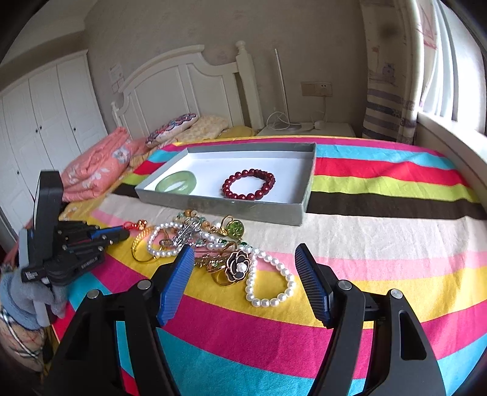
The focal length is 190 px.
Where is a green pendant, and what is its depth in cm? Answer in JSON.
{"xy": [236, 230], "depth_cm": 20.8}
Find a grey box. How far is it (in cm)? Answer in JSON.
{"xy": [259, 210], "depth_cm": 20.7}
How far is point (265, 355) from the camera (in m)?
0.103
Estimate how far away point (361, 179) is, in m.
0.243
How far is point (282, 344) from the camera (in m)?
0.108
